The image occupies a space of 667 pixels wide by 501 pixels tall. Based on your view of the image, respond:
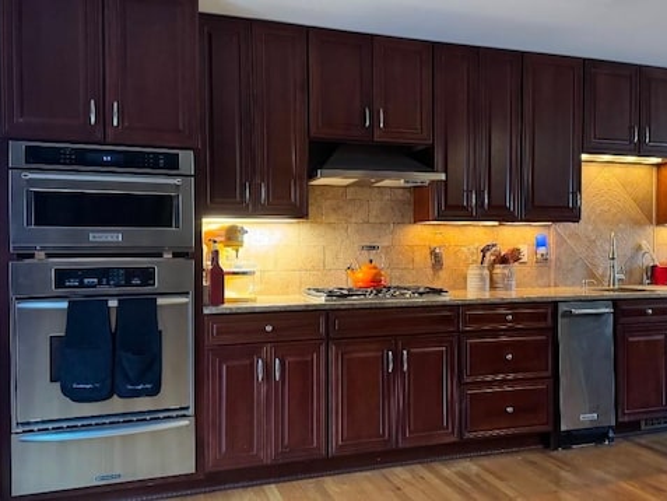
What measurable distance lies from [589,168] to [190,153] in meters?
2.95

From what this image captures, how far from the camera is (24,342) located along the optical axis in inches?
110

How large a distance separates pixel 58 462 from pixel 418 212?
2444 mm

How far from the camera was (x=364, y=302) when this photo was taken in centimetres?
329

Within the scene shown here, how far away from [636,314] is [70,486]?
11.0 feet

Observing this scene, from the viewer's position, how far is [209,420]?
3084 millimetres

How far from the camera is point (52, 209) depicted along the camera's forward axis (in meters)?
2.85

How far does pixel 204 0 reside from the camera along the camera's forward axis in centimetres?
313

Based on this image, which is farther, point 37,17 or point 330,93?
point 330,93

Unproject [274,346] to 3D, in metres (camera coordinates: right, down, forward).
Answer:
(-0.30, 0.50, 3.18)

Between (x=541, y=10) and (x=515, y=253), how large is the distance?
1633 millimetres

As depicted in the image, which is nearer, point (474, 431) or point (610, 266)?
point (474, 431)

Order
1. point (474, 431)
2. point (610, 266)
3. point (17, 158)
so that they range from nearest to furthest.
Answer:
point (17, 158) → point (474, 431) → point (610, 266)

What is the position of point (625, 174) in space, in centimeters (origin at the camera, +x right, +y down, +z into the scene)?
(223, -58, 449)

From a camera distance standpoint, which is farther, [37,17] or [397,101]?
[397,101]

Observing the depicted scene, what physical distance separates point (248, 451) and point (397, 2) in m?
2.43

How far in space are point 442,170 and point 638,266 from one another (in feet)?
6.50

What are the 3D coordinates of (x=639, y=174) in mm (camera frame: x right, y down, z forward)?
(2353, -586, 4516)

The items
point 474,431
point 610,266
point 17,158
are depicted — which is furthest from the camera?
point 610,266

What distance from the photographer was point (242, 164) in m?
3.38

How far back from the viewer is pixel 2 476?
9.17 ft

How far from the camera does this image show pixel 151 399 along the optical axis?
2969 millimetres

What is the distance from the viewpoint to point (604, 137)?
4026 millimetres
